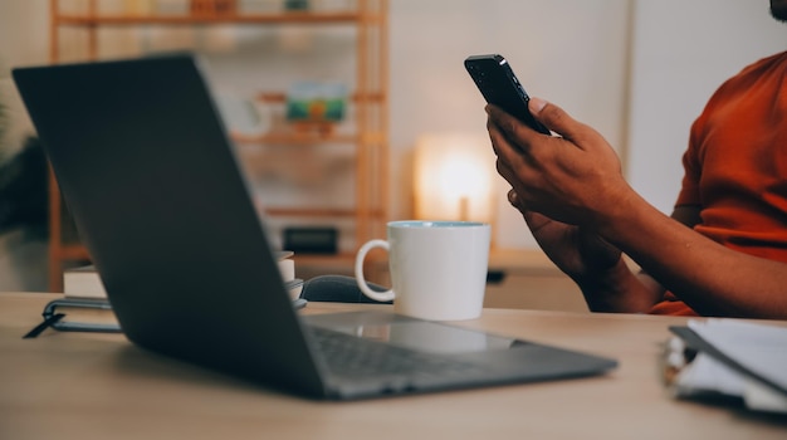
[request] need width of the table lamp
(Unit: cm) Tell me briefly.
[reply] Width-wise, the table lamp comes in at 19.1cm.
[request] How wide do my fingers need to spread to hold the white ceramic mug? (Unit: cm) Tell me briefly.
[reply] For the white ceramic mug, the width is 11.4cm.
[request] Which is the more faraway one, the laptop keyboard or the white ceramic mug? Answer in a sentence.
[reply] Checking the laptop keyboard against the white ceramic mug, the farther from the camera turns out to be the white ceramic mug.
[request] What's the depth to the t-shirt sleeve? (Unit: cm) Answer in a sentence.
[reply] In camera coordinates, the t-shirt sleeve has a depth of 167.9cm.
